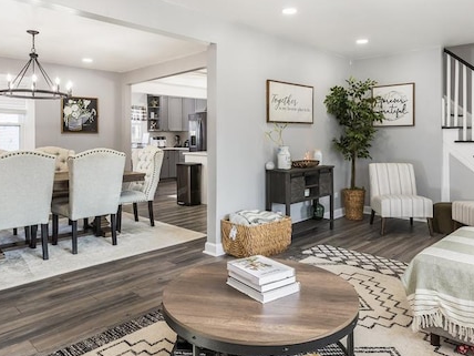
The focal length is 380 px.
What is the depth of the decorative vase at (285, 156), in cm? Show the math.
Edge pixels: (283, 145), (284, 169)
Real span ≈ 28.0 cm
Span in pixels = √((284 - 283)² + (169 - 145)²) = 24 px
Depth = focal length · real span / span in pixels = 380 · 28.0 / 24 = 443.3 cm
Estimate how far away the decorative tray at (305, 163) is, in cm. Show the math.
Edge pixels: (291, 163), (319, 163)
Real span ≈ 34.1 cm
Span in pixels = 319 - 291 = 28 px
Depth = focal length · real span / span in pixels = 380 · 34.1 / 28 = 462.8 cm
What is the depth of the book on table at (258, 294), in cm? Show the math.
Edge pixels: (226, 284), (300, 289)
Real span ≈ 36.2 cm
Span in pixels = √((300 - 226)² + (289 - 284)²) = 74 px
Depth = focal length · real span / span in pixels = 380 · 36.2 / 74 = 185.9 cm
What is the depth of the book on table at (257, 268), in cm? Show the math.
Edge pixels: (227, 264), (295, 275)
Real span ≈ 35.1 cm
Span in pixels = √((295 - 227)² + (275 - 264)²) = 69 px
Depth = focal length · real span / span in pixels = 380 · 35.1 / 69 = 193.3 cm
